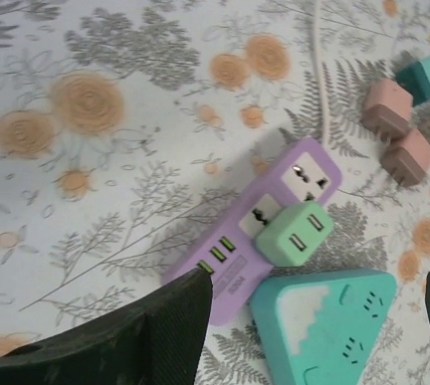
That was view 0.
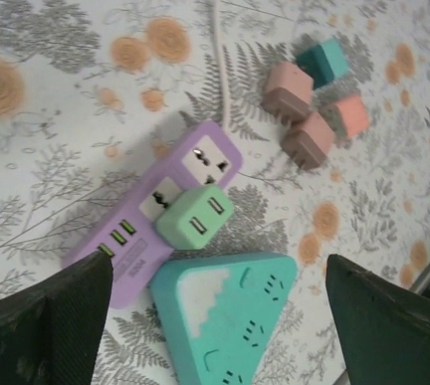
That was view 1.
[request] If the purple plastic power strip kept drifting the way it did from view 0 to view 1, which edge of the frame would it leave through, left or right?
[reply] Left
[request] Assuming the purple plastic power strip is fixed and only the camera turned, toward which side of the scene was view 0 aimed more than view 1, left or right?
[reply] Left
